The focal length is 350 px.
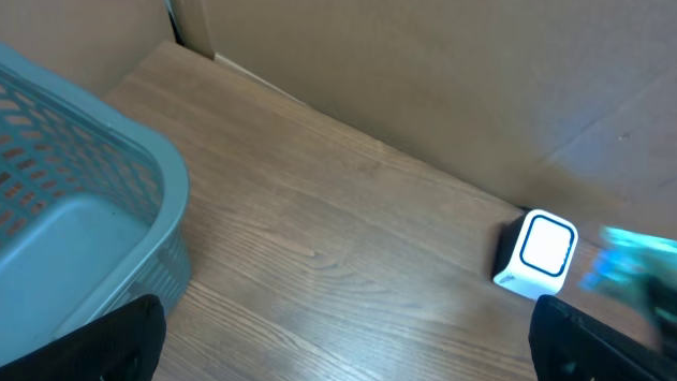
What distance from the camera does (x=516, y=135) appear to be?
1.767ft

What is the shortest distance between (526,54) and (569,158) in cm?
19.2

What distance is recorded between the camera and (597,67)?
408 mm

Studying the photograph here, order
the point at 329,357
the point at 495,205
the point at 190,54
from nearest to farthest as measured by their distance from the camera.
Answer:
the point at 329,357 → the point at 495,205 → the point at 190,54

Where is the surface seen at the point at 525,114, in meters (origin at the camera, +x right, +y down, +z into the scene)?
(0.271, -0.111, 0.502)

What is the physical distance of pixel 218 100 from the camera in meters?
0.657

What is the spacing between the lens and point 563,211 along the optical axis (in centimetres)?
61.8

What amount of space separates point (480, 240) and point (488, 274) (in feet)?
0.193

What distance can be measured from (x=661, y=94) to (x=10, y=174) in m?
0.791

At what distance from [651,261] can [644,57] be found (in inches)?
8.73

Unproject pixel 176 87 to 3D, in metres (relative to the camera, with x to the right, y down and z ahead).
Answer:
(-0.304, -0.193, 0.654)

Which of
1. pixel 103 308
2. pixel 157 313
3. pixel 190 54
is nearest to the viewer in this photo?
pixel 157 313

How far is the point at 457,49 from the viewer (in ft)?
1.559

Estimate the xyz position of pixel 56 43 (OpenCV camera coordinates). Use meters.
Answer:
(-0.427, -0.222, 0.528)

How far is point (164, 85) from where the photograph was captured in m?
0.652

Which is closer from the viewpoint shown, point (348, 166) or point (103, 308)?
point (103, 308)

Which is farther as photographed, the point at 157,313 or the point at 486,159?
the point at 486,159

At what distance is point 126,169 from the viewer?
0.360 metres

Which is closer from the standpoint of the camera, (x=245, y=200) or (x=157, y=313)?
(x=157, y=313)

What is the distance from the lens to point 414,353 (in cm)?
51.2

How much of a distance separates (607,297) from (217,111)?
776 millimetres

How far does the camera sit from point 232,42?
67.9 cm

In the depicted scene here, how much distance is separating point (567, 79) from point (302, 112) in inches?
17.01
